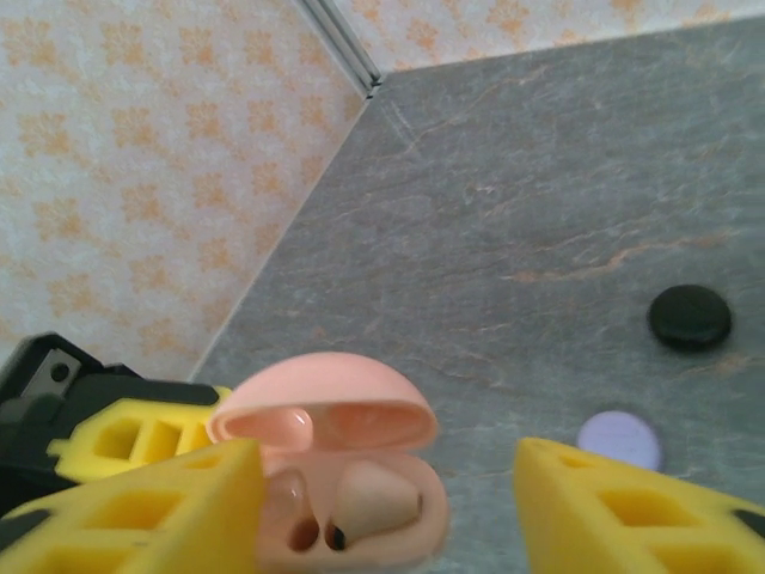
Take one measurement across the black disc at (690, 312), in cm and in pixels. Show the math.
Real size ≈ 4.6 cm
Opposite edges: (690, 285), (690, 352)
Size in pixels = 352 - 285 = 67 px
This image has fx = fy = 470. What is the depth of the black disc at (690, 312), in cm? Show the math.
Depth = focal length × real size / size in pixels = 470 × 4.6 / 67 = 32.3 cm
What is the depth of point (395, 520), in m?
0.088
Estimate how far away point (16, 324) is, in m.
0.543
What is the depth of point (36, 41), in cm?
50.8
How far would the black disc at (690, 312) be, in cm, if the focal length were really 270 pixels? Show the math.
Depth = focal length × real size / size in pixels = 270 × 4.6 / 67 = 18.5 cm
